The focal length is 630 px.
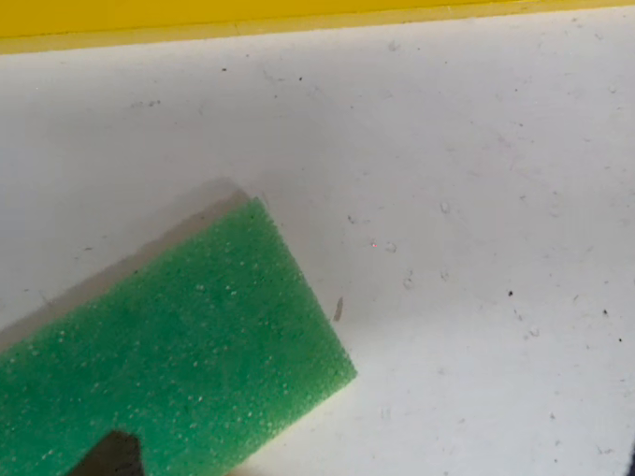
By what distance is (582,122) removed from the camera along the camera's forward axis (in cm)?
26.6

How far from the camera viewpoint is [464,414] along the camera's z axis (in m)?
0.243

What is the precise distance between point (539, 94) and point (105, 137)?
0.597ft

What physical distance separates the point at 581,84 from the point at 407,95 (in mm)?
81

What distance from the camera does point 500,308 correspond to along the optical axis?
0.250 metres

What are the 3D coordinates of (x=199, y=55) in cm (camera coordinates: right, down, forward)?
(-4.8, -7.2, 26.0)

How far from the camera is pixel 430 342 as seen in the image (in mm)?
246

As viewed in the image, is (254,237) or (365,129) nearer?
(254,237)

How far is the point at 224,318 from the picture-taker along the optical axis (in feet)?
0.731

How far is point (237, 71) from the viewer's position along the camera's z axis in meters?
0.260

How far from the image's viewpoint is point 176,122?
0.834ft

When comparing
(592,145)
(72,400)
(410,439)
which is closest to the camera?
(72,400)

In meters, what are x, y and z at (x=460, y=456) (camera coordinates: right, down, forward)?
(0.052, 0.070, 0.240)

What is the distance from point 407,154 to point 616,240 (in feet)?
0.307

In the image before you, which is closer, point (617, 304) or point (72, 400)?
point (72, 400)

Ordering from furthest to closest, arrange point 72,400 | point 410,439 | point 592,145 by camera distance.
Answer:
point 592,145
point 410,439
point 72,400

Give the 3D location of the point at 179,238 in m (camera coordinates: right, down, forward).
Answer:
(-0.050, -0.002, 0.247)

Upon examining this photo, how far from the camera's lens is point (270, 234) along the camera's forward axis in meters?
0.229

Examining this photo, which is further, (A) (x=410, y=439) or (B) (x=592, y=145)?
(B) (x=592, y=145)

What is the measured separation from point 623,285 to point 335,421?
125 mm

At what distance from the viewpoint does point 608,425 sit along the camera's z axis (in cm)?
24.5

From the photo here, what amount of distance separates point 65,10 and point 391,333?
0.172m

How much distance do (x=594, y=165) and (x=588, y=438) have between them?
10.0cm
